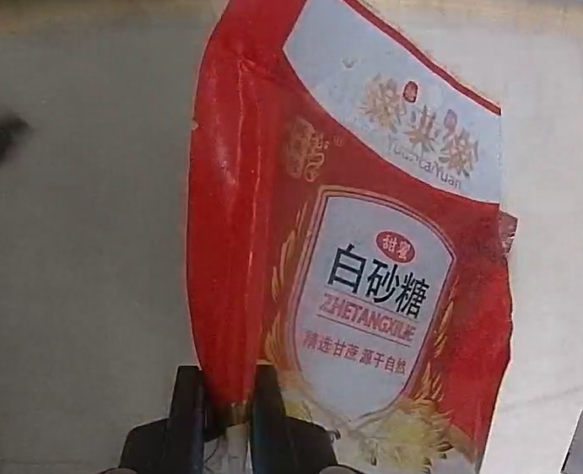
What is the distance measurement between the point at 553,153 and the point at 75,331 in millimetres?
780

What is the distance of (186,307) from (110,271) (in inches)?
4.44

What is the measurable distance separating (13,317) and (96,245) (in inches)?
6.31

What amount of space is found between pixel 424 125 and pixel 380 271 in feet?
0.160

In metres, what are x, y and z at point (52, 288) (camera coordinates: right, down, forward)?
(-0.321, 0.071, 0.642)

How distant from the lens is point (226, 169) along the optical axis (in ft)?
0.417

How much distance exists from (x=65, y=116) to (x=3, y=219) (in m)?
0.165

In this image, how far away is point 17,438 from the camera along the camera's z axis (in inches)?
25.24

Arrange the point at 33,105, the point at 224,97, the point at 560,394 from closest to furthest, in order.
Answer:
the point at 224,97
the point at 33,105
the point at 560,394

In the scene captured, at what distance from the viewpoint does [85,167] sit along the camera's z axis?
64.0 cm

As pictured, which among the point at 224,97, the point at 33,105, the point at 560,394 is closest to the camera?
the point at 224,97

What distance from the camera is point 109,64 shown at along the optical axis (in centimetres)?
63.5

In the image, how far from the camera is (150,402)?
678 millimetres

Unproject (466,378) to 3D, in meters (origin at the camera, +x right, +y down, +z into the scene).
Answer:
(0.059, 0.046, 0.161)

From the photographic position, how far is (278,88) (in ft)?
0.437

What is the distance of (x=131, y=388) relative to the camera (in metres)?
0.671

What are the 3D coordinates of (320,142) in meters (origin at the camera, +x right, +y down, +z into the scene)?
(0.008, -0.026, 0.138)

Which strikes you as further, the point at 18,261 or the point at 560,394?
the point at 560,394

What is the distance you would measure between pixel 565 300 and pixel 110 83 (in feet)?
2.596

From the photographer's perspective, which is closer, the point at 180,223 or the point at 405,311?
the point at 405,311

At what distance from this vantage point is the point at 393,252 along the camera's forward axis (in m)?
0.147

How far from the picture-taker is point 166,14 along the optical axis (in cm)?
64.4

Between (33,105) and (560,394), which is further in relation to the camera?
(560,394)
